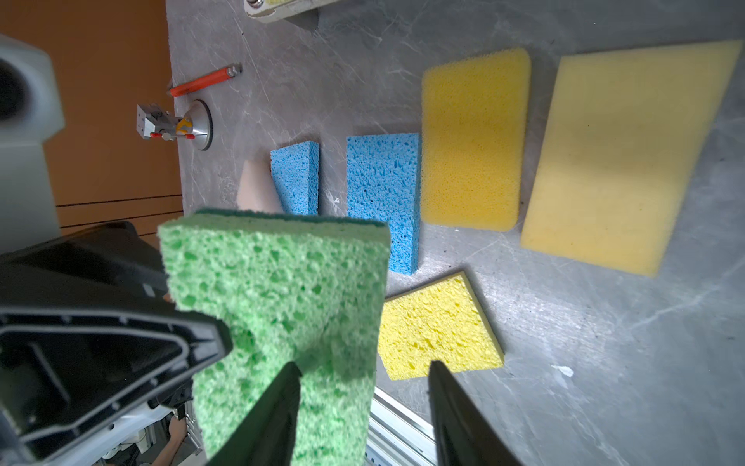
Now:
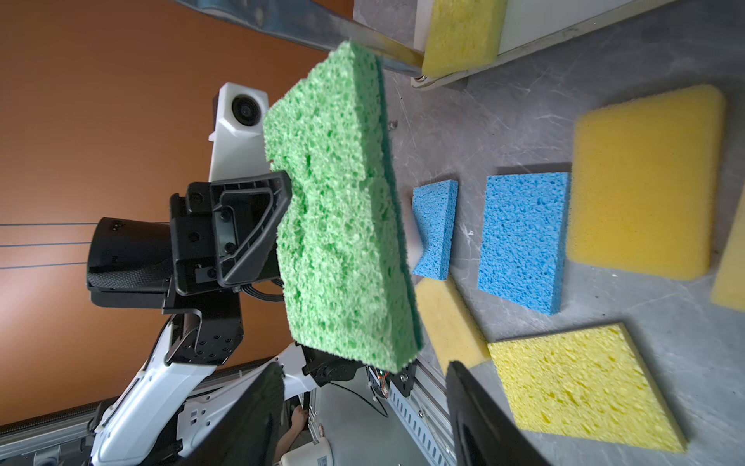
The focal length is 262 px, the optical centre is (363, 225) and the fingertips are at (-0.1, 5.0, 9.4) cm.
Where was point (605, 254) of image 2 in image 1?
[450, 213]
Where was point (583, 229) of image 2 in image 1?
[433, 191]
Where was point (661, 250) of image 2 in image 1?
[489, 207]
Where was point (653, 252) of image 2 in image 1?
[484, 209]
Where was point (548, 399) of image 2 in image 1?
[412, 349]
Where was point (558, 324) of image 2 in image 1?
[417, 280]
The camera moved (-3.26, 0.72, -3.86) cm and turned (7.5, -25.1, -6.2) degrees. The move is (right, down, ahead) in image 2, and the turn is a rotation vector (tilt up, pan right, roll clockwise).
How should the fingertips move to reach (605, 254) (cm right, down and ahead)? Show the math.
Same point in image 1: (450, 213)
Lens distortion: small, but non-square pixels can throw off triangulation
Depth ≈ 19.3 cm
Right of the camera ≈ 17.9 cm
Down from the camera ≈ 2.0 cm
Offset = (right, down, depth) - fingertips = (17.9, 2.0, 19.3) - (-0.1, 5.0, 9.4) = (18.0, -3.0, 9.9) cm
Between the fingers? no
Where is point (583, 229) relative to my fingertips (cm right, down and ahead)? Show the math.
Same point in image 1: (433, 191)
Lens distortion: small, but non-square pixels can throw off triangulation
Depth ≈ 20.5 cm
Right of the camera = (x - centre x) · depth / focal length = (583 - 363) · 20.5 / 262 = 17.2 cm
Down from the camera = (y - centre y) · depth / focal length = (229 - 225) · 20.5 / 262 = 0.3 cm
Offset = (right, down, depth) - fingertips = (17.2, 0.3, 20.5) - (-0.1, 5.0, 9.4) = (17.3, -4.7, 11.1) cm
Between the fingers? no
